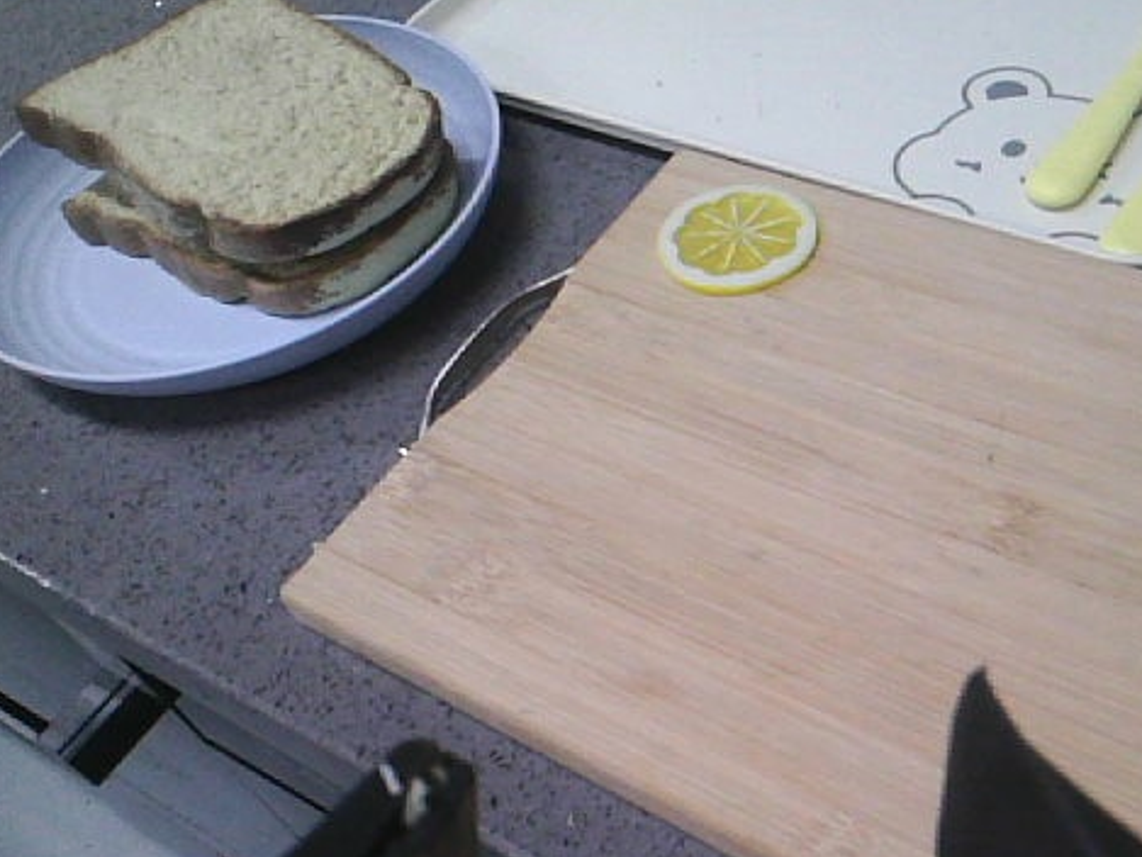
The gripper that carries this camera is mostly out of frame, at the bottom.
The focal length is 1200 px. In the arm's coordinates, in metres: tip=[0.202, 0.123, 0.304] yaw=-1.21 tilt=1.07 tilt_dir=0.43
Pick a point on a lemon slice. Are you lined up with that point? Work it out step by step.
Lemon slice: at (739, 237)
Spot straight below the gripper: below the picture
Offset right in the picture ≈ -0.002 m
Offset up in the picture ≈ 0.301 m
Picture right, in the arm's axes = (cos(yaw), sin(yaw)) = (cos(-1.21), sin(-1.21)) = (0.353, -0.936)
Picture up, in the arm's axes = (-sin(yaw), cos(yaw)) = (0.936, 0.353)
Move = offset right * picture right + offset up * picture up = -0.002 * (0.353, -0.936) + 0.301 * (0.936, 0.353) = (0.281, 0.108) m
New position = tip + move = (0.202, 0.123) + (0.281, 0.108) = (0.483, 0.231) m
Distance to move = sqrt(0.281^2 + 0.108^2) = 0.301 m
Lined up (within 0.02 m)? 0.301 >= 0.02, so no
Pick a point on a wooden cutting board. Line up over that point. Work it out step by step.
Wooden cutting board: at (999, 519)
Spot straight below the gripper: below the picture
Offset right in the picture ≈ 0.068 m
Offset up in the picture ≈ 0.169 m
Picture right, in the arm's axes = (cos(yaw), sin(yaw)) = (cos(-1.21), sin(-1.21)) = (0.353, -0.936)
Picture up, in the arm's axes = (-sin(yaw), cos(yaw)) = (0.936, 0.353)
Move = offset right * picture right + offset up * picture up = 0.068 * (0.353, -0.936) + 0.169 * (0.936, 0.353) = (0.182, -0.004) m
New position = tip + move = (0.202, 0.123) + (0.182, -0.004) = (0.384, 0.119) m
Distance to move = sqrt(0.182^2 + (-0.004)^2) = 0.182 m
Lined up before moving (within 0.02 m)? 0.182 >= 0.02, so no
